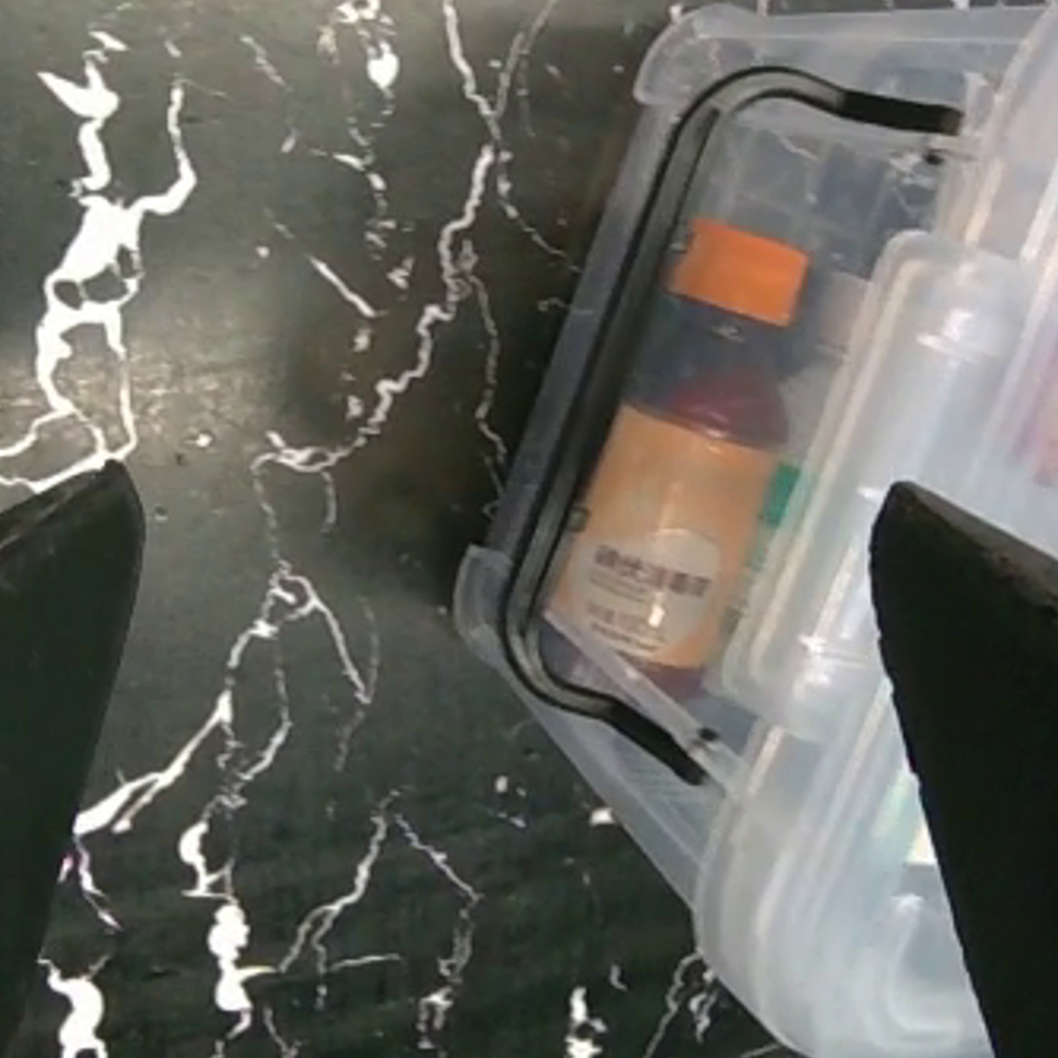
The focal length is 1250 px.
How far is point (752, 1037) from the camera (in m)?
0.367
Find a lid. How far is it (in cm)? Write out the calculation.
Position in the image: (742, 274)
Opposite edges: (728, 308), (752, 236)
Apparent size = sqrt((752 - 728)^2 + (308 - 236)^2) = 76 px
True size ≈ 1.5 cm
Depth = focal length * true size / apparent size = 1250 * 1.5 / 76 = 24.7 cm
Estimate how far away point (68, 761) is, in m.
0.127
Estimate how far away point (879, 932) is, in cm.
16.7
